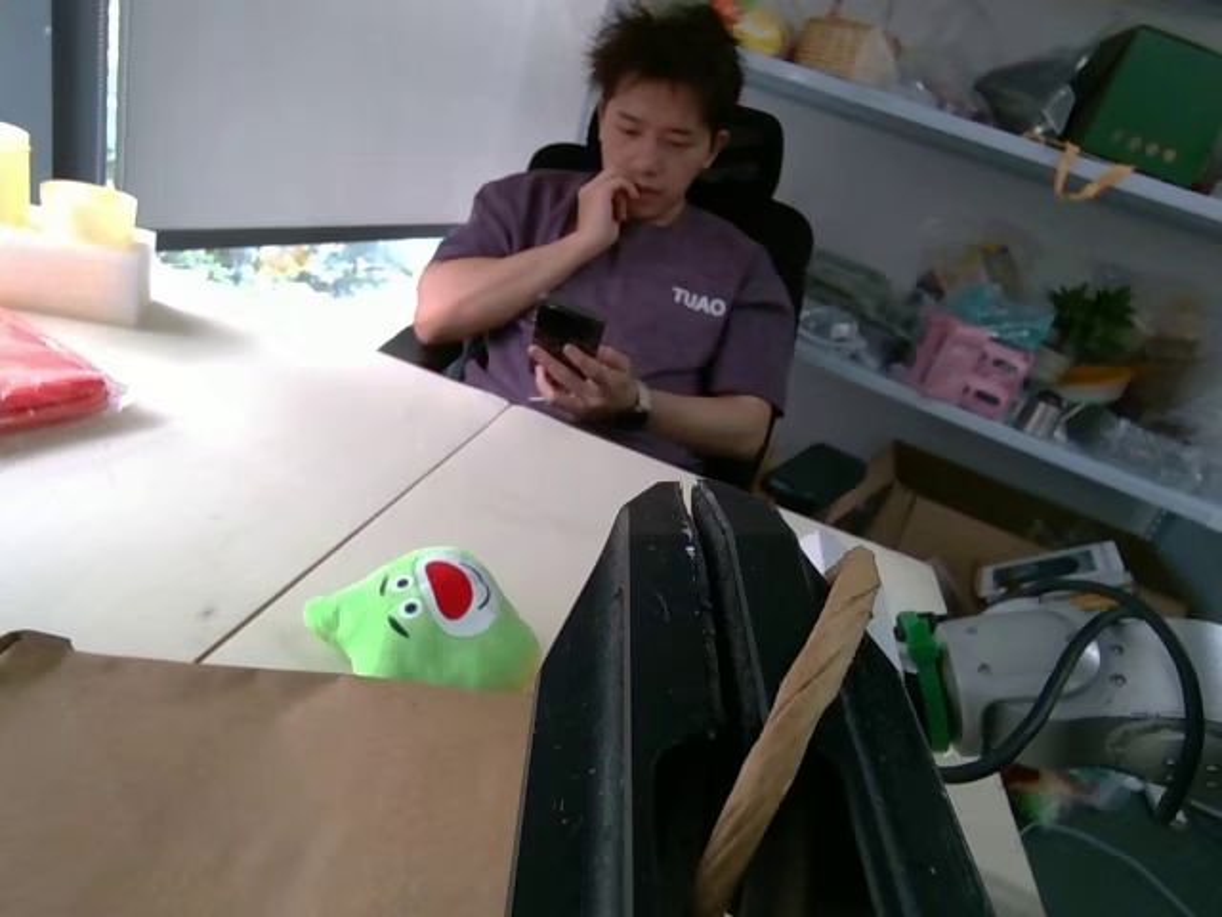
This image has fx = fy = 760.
Q1. Which direction, right or left, gets the light green plush toy over to the purple shirt seen at (x=690, y=297)?
A1. right

Q2. Which way in the image, up or down, should the robot move the light green plush toy to put it at the purple shirt seen at (x=690, y=297)?
A2. up

Q3. Is the light green plush toy closer to the camera or farther from it than the purple shirt seen at (x=690, y=297)?
A3. closer

